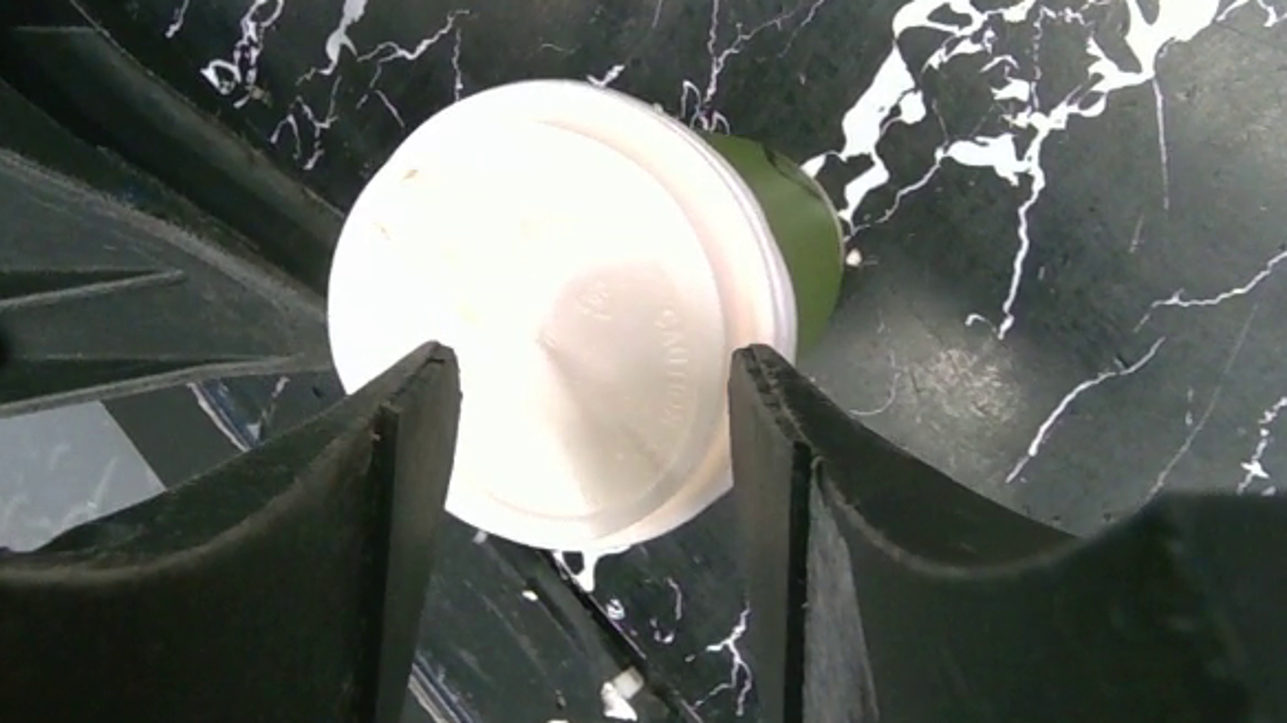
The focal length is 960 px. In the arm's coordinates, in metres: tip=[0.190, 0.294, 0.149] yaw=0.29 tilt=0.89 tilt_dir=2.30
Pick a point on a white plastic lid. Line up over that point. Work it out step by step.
White plastic lid: at (554, 245)
Going straight down, the gripper lands at: (640, 342)
Error right in the image ≈ -0.016 m
Error up in the image ≈ 0.016 m
Image right, in the arm's axes = (cos(yaw), sin(yaw)) = (cos(0.29), sin(0.29)) = (0.958, 0.286)
Image up, in the arm's axes = (-sin(yaw), cos(yaw)) = (-0.286, 0.958)
Move = error right · image right + error up · image up = -0.016 · (0.958, 0.286) + 0.016 · (-0.286, 0.958) = (-0.020, 0.011) m
Goal = tip + move = (0.190, 0.294) + (-0.020, 0.011) = (0.170, 0.305) m
Distance to move = √((-0.020)² + 0.011²) = 0.023 m
Lined up before the move (within 0.02 m)? 0.023 ≥ 0.02, so no
